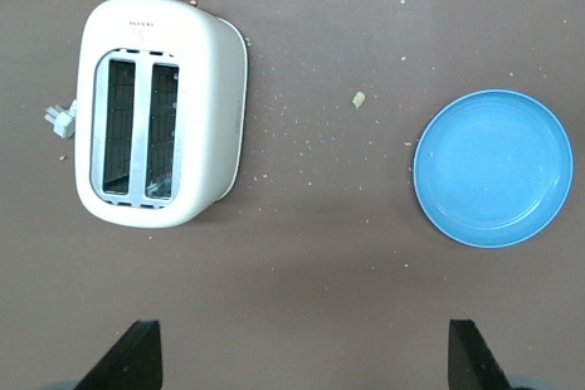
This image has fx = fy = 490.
Left/right direction to push the blue plate near column 493, row 162 to the white toaster near column 161, row 83: left.
The way the blue plate near column 493, row 162 must go, vertically in the frame, to land at the white toaster near column 161, row 83 is up.
